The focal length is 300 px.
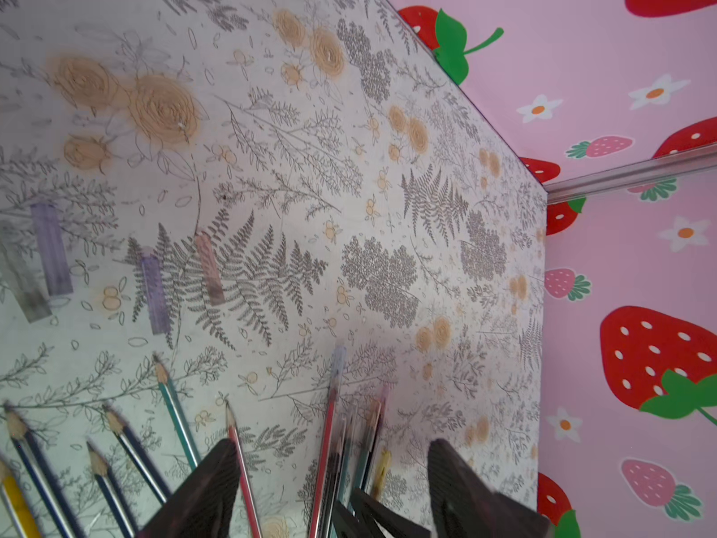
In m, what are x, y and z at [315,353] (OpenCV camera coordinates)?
(-0.039, 0.071, 0.263)

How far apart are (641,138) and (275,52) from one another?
0.635 metres

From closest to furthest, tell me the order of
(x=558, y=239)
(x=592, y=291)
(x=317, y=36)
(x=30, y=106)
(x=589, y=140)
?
(x=30, y=106), (x=317, y=36), (x=589, y=140), (x=592, y=291), (x=558, y=239)

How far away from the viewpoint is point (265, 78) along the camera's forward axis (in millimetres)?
245

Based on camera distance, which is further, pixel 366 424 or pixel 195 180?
pixel 366 424

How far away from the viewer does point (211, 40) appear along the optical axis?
0.217 meters

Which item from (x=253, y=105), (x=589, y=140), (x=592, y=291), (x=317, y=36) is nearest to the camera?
(x=253, y=105)

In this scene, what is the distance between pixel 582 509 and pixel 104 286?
32.13 inches

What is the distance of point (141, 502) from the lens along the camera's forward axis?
0.169 metres

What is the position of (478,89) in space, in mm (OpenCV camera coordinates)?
(184, -260, 493)

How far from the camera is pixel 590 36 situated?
0.408 m

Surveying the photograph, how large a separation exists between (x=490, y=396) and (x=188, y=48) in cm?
53.3

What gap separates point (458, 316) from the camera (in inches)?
16.74

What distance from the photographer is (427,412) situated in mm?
368

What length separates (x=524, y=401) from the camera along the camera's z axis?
56.3 cm

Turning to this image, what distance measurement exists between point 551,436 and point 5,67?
0.867 meters

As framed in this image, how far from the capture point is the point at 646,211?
623 millimetres

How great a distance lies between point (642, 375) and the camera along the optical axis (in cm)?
57.0

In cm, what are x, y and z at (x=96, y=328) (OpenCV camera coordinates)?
(-15.2, 3.2, 16.1)

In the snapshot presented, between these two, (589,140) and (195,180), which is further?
(589,140)

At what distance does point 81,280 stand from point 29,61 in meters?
0.112

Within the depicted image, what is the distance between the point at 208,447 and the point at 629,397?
708mm

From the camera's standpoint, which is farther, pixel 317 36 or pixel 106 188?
pixel 317 36
